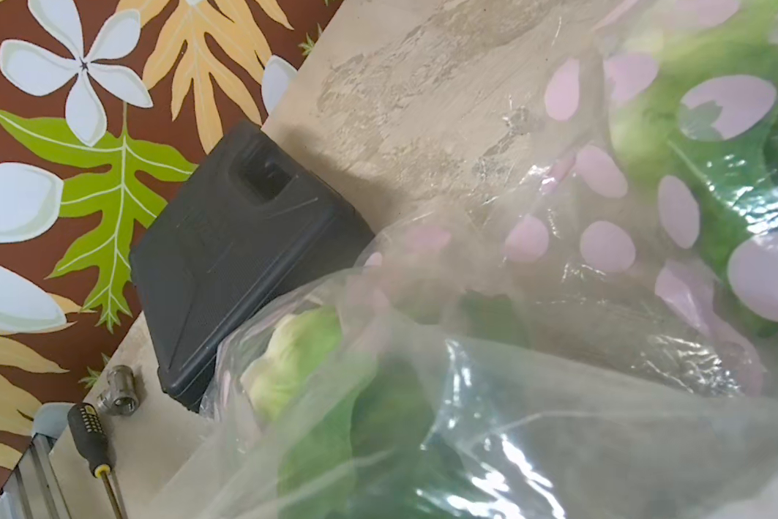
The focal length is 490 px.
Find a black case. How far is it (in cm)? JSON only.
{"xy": [257, 228], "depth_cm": 38.1}
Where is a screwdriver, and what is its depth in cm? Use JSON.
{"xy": [86, 429], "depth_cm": 48.7}
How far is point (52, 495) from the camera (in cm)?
51.7
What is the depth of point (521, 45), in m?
0.393
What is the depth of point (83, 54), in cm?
51.8
